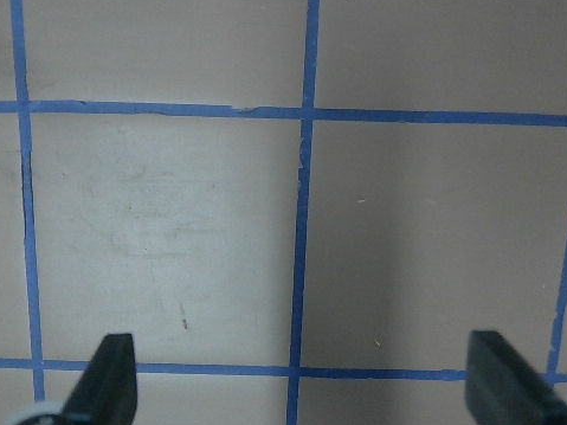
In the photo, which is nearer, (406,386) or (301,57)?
(301,57)

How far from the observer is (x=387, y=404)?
52.9 centimetres

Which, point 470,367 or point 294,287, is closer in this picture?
point 470,367

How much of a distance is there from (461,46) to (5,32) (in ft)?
1.223

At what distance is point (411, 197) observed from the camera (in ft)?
1.592

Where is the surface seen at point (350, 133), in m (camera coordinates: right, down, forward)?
(0.057, -0.067, 0.471)

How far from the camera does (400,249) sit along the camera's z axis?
1.625 feet

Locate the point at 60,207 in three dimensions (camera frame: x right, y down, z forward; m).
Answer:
(-0.194, -0.004, 0.475)

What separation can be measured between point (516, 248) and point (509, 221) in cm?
2.5

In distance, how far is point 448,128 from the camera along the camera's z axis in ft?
1.553

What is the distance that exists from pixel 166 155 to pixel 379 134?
0.597 ft

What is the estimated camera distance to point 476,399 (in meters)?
0.140

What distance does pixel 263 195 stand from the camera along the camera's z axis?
0.480 m

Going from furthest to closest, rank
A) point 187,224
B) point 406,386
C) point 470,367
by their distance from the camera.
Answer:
point 406,386 → point 187,224 → point 470,367

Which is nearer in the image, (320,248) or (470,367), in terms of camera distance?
(470,367)

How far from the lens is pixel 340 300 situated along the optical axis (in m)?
0.504

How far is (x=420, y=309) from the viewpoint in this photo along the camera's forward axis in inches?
20.04

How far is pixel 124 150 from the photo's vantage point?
0.467m

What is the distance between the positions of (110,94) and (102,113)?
17 millimetres

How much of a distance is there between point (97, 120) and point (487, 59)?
1.074 feet

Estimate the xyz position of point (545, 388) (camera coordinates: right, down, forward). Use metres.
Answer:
(0.053, 0.036, 0.115)

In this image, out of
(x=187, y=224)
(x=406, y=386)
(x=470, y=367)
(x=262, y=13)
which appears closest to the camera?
(x=470, y=367)

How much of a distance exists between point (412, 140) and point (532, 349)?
0.228 metres
